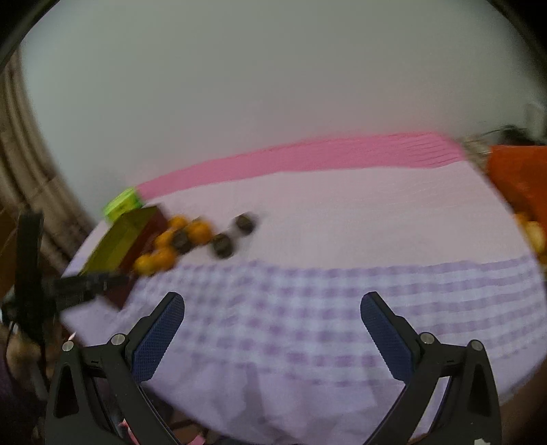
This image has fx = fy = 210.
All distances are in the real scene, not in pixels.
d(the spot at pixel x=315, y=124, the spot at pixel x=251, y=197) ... 27.2 cm
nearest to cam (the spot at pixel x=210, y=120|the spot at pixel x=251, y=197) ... The spot at pixel x=251, y=197
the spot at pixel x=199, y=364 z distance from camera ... 18.2 cm
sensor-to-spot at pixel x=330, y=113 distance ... 44.7 cm
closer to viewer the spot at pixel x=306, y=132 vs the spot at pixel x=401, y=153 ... The spot at pixel x=401, y=153
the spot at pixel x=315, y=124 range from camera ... 47.7 cm
